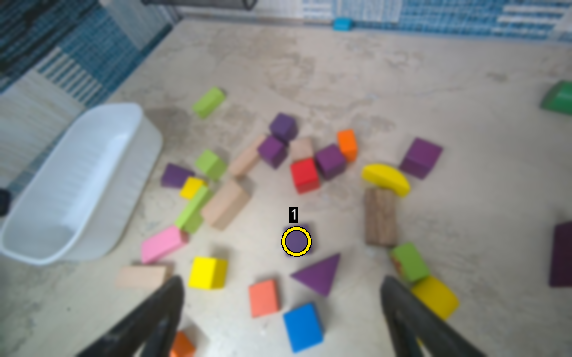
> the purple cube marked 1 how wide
Maybe 3 cm.
